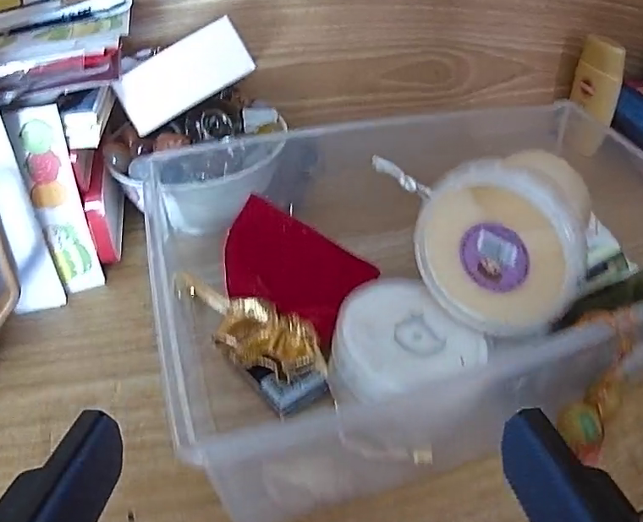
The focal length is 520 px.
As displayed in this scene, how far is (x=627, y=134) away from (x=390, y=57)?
0.21 metres

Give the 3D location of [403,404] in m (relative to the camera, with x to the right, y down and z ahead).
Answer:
(0.022, 0.039, 0.135)

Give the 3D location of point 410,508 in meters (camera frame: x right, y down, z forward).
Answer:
(0.035, 0.095, 0.182)

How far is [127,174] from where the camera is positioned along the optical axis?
265mm

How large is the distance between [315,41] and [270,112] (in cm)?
7.4

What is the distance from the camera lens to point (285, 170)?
265 mm

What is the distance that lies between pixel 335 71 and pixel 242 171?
0.14m

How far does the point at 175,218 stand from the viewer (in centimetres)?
26.8

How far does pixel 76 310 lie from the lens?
0.26m

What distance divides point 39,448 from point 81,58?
17.2 centimetres

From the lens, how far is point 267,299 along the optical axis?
0.22m

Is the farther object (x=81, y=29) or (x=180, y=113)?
(x=180, y=113)

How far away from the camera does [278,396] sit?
8.25 inches

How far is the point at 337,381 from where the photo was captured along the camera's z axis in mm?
198

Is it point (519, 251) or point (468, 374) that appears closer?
point (468, 374)

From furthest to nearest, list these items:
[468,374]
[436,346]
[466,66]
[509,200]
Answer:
[466,66] > [436,346] > [509,200] > [468,374]

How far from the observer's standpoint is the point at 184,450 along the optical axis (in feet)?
0.40

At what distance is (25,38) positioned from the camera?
19.8 cm

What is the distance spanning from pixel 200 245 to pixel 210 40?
113mm

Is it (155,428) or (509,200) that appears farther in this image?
(155,428)

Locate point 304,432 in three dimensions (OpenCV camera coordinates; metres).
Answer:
(-0.004, 0.044, 0.129)

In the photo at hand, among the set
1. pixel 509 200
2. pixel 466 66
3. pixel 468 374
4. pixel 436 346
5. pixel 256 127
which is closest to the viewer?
pixel 468 374

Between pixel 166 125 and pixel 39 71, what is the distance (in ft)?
0.28
